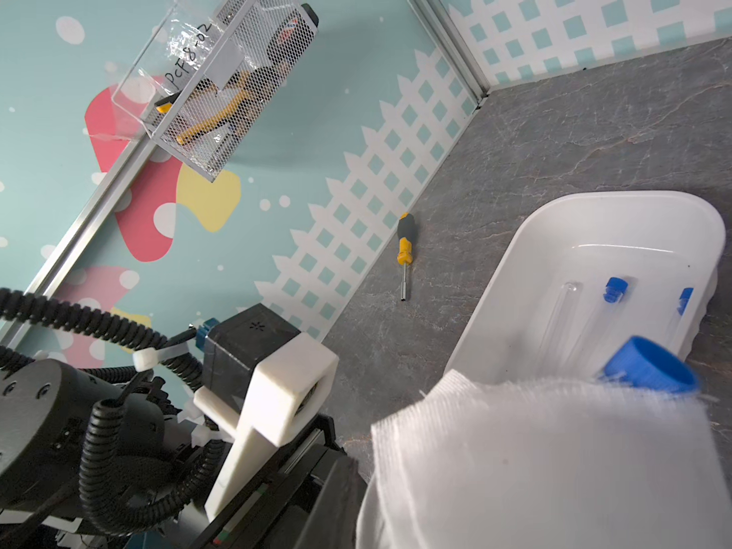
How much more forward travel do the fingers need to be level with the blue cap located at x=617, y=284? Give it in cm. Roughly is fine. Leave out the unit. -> 22
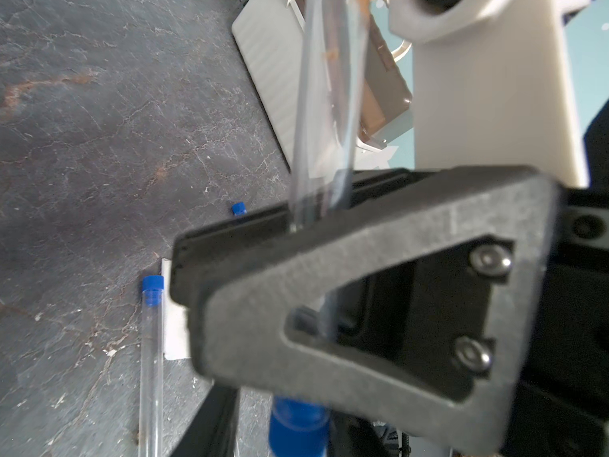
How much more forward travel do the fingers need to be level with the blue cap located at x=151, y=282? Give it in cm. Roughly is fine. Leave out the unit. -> 11
